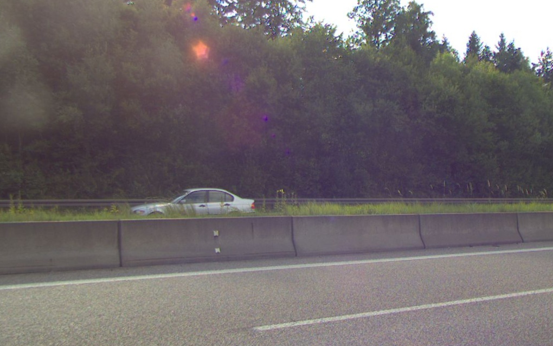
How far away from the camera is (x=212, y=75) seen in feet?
107

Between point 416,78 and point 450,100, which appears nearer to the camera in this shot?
point 450,100

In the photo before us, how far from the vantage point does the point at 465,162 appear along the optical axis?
45856 mm

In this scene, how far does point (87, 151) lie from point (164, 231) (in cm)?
2606

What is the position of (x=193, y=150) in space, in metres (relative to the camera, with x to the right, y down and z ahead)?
(-5.29, -1.37, 34.71)

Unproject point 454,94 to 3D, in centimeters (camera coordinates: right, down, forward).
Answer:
(1360, -582, 4017)

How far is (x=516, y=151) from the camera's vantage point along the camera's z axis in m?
47.0

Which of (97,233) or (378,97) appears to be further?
(378,97)

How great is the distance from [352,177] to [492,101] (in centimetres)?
1833

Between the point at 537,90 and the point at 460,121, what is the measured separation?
41.0 ft

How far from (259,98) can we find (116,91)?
8473 mm

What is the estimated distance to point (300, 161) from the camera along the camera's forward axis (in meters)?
36.2

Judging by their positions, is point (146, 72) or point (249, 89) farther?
point (249, 89)

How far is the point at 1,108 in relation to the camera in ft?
94.1

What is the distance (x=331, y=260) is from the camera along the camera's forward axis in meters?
10.1

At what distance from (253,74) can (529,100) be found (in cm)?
2778

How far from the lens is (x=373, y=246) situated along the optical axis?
12.0 meters

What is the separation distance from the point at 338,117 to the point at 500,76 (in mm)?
19565

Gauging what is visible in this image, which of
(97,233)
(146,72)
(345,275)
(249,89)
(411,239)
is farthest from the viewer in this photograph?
(249,89)

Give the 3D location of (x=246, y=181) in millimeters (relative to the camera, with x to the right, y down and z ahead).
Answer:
(-1822, 556, 33758)

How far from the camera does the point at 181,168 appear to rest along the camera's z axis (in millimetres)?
32553

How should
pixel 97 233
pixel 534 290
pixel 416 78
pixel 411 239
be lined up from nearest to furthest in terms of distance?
pixel 534 290, pixel 97 233, pixel 411 239, pixel 416 78

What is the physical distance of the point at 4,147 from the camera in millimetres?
28219
